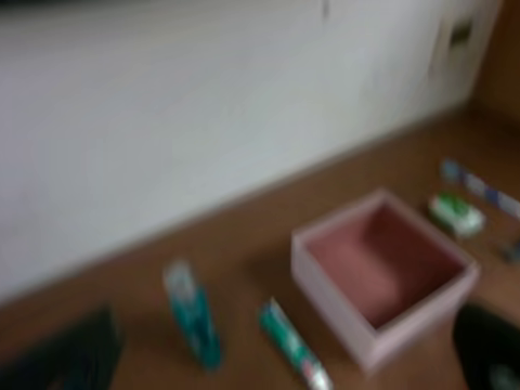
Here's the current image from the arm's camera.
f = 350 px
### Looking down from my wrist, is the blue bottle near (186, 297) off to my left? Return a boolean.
True

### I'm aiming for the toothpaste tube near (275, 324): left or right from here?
Left

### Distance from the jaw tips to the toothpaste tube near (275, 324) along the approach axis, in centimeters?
31.0 centimeters

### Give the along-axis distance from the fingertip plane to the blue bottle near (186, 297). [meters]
0.239 meters

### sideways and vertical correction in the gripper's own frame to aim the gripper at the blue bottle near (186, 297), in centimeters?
Left: 11.8 centimeters; down: 20.9 centimeters

